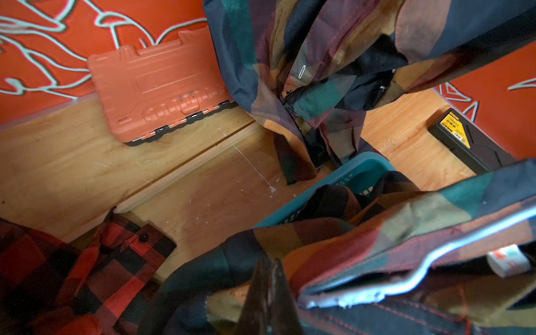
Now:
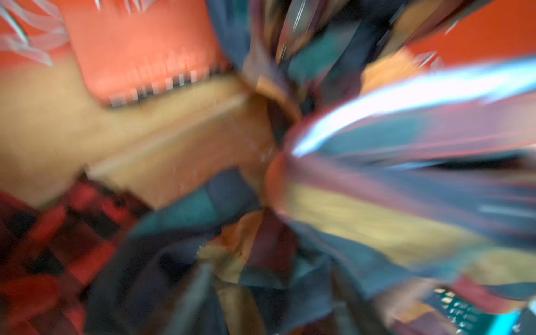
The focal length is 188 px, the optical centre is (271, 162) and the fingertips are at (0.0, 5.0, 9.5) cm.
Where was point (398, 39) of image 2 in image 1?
[398, 89]
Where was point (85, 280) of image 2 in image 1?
[118, 313]
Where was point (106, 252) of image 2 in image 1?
[135, 287]
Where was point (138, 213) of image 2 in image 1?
[159, 245]
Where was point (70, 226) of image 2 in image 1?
[103, 263]
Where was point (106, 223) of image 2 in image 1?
[133, 258]
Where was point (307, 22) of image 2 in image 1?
[311, 75]
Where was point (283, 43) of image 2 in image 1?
[288, 88]
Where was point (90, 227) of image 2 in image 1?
[120, 264]
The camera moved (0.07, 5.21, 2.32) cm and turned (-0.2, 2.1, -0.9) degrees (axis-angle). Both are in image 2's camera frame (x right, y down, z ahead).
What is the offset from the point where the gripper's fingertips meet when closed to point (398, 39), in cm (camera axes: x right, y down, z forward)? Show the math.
In image 1: (398, 89)
Lens distortion: small
Corrected for the turn = (398, 89) rotated by (0.2, -2.1, 0.9) degrees = (389, 92)
Parallax in y = 92 - 39 = 53 px
Pixels from centre = 92 - 162 = -70 px
Depth = (focal length × move down - pixels from centre × move ahead) / parallax = (188 × 5.21 - (-70) × 2.32) / 53 = (979.48 - (-162.4)) / 53 = 1141.88 / 53 = 21.5 cm
Right of the camera ≈ 14.6 cm
Down from the camera ≈ -13.2 cm
Offset = (right, down, depth) - fingertips = (14.6, -13.2, 21.5) - (0.0, 5.0, 9.5) = (14.6, -18.2, 12.0) cm
Between the fingers? no
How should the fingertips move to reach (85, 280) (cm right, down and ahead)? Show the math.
In image 1: (118, 313)
Lens distortion: small, but non-square pixels can throw off triangulation
Depth by eye ≈ 20.2 cm
Right of the camera ≈ -20.0 cm
Down from the camera ≈ 11.9 cm
Offset = (right, down, depth) - fingertips = (-20.0, 11.9, 20.2) - (0.0, 5.0, 9.5) = (-20.0, 6.9, 10.7) cm
Between the fingers? no
